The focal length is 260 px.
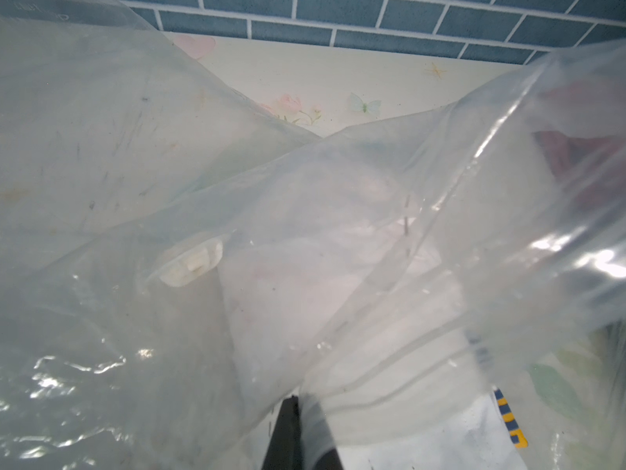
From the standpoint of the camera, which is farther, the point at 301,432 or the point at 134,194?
the point at 134,194

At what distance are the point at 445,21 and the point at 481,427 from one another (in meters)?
0.476

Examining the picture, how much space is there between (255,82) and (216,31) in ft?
0.396

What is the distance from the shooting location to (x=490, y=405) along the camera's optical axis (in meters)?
0.196

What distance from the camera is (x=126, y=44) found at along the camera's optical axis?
309 mm

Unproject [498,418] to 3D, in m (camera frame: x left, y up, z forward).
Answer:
(-0.132, -0.123, 0.190)

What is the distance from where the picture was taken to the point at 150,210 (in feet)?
0.734

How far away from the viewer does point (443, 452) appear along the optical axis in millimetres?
176

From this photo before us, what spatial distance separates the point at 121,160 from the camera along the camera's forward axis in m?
0.241

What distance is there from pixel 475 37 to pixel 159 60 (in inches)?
17.89

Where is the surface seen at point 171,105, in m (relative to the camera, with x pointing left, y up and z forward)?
(0.154, 0.130, 0.280)

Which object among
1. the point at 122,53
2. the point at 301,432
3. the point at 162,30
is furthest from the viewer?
the point at 162,30

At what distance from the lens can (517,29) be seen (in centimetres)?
42.5

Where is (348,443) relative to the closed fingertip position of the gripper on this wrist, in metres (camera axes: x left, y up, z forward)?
(-0.027, -0.072, 0.072)

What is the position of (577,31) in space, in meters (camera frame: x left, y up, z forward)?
(-0.409, 0.294, 0.438)

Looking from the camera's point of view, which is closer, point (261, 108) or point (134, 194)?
point (134, 194)

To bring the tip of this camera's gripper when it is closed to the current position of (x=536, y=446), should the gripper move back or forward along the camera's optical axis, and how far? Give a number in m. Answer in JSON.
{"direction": "forward", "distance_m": 0.100}

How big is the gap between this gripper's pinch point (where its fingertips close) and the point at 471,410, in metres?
0.169

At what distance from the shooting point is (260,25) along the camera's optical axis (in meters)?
0.368

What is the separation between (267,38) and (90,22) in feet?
0.713

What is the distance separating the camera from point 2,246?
0.622 ft

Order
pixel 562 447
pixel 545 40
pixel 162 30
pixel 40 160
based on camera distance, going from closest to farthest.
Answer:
pixel 562 447, pixel 40 160, pixel 162 30, pixel 545 40

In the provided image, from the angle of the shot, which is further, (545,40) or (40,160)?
(545,40)

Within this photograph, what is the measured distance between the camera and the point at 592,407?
0.213 meters

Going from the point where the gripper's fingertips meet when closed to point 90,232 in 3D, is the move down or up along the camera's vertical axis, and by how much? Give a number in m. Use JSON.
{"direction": "up", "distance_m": 0.055}

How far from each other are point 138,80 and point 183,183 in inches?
5.68

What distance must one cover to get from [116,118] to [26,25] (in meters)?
0.180
